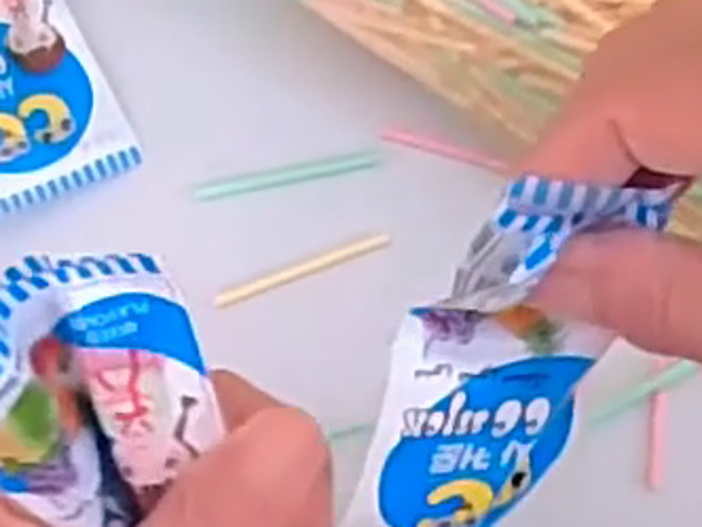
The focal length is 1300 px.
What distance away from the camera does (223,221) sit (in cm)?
44.9

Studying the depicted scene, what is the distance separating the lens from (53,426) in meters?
0.248

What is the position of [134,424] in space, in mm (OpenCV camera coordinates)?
(-42, 31, 254)

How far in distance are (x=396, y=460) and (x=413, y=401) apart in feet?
0.050

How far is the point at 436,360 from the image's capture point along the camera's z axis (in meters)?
0.242

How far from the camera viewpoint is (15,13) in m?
0.448

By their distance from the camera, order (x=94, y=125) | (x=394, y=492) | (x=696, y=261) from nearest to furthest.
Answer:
(x=696, y=261) → (x=394, y=492) → (x=94, y=125)

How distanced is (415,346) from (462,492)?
4.0 cm

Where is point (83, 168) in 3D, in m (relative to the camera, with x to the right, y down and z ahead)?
(-0.091, -0.032, 0.440)

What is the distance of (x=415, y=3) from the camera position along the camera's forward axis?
16.06 inches

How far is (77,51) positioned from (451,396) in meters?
0.255

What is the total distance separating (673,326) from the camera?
8.98 inches

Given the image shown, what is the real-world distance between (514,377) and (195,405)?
6.2 centimetres

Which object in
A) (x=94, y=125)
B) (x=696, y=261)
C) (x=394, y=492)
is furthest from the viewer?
(x=94, y=125)

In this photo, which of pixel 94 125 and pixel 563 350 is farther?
pixel 94 125

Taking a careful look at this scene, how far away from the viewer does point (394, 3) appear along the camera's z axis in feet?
1.347

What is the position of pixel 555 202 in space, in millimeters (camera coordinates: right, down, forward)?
(36, -11, 231)

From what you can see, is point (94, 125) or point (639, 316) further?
point (94, 125)

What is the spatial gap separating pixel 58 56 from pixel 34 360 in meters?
0.224

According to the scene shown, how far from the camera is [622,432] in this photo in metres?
0.417

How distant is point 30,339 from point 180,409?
3.2cm

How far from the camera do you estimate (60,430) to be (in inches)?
9.87
